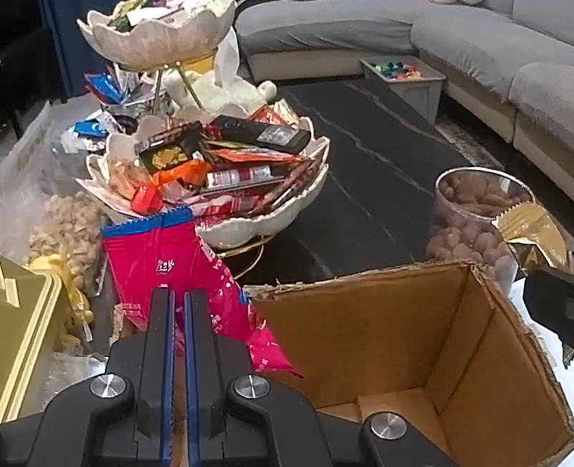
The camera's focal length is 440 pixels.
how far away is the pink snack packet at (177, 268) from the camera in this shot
12.9cm
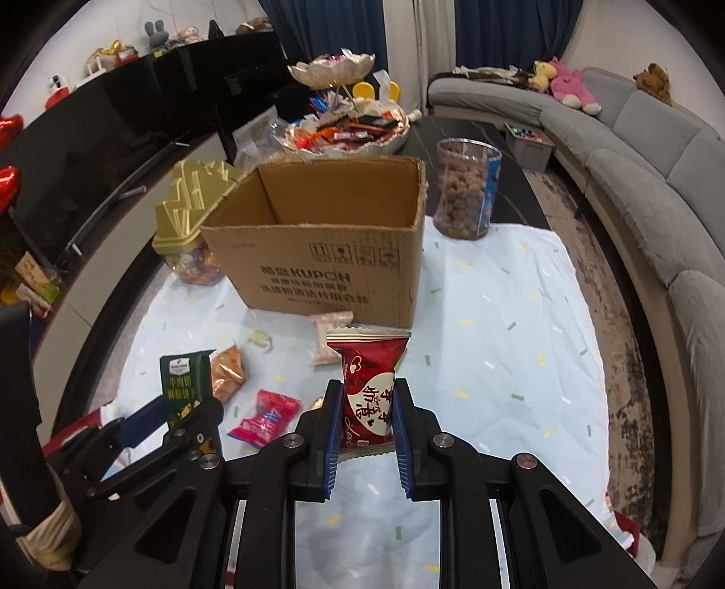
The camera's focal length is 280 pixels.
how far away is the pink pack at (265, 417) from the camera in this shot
25.8cm
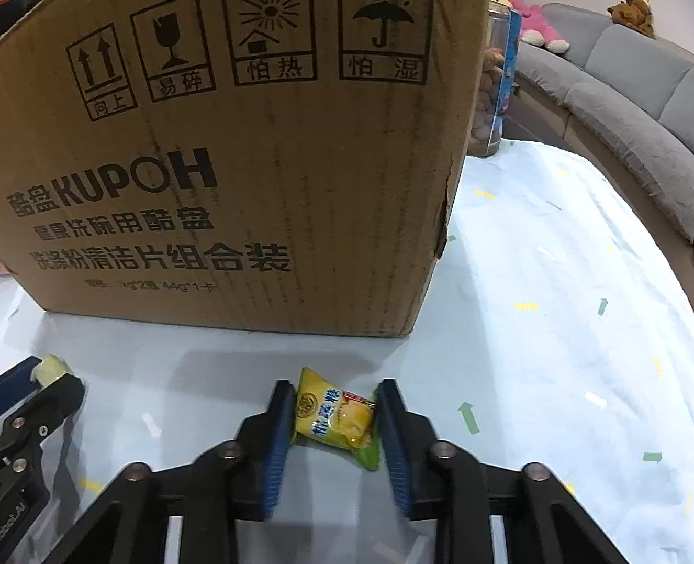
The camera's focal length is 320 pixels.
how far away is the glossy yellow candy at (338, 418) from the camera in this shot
10.5cm
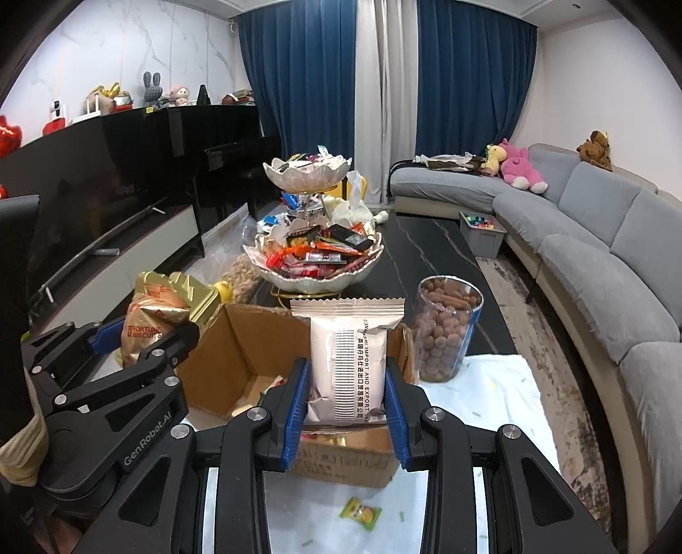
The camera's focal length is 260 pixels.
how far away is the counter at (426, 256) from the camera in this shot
72.6cm
